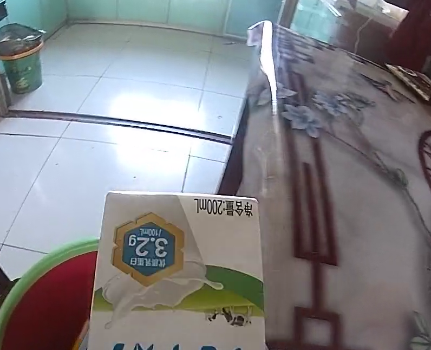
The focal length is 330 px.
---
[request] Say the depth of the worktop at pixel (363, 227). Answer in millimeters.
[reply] Around 304 mm.
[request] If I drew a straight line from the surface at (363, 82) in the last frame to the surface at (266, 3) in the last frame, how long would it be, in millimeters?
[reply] Around 2013 mm.
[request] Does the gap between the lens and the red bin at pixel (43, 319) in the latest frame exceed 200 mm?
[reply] Yes.
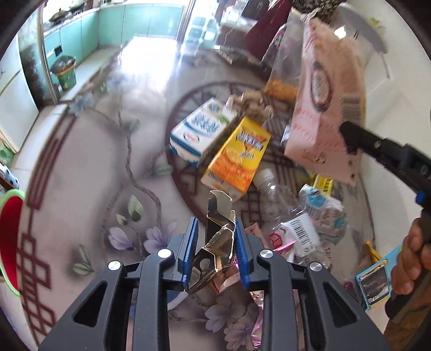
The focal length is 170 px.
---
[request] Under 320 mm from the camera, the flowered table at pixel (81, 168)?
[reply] Yes.
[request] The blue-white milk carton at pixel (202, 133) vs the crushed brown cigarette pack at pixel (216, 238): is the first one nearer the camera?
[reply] No.
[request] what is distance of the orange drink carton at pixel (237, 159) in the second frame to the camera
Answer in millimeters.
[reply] Around 219 mm.
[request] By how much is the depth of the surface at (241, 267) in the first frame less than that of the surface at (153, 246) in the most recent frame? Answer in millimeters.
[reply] 79 mm.
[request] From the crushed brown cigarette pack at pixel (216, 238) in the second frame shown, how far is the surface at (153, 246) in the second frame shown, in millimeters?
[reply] Around 108 mm.
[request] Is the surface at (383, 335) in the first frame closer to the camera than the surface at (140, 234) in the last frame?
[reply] No.
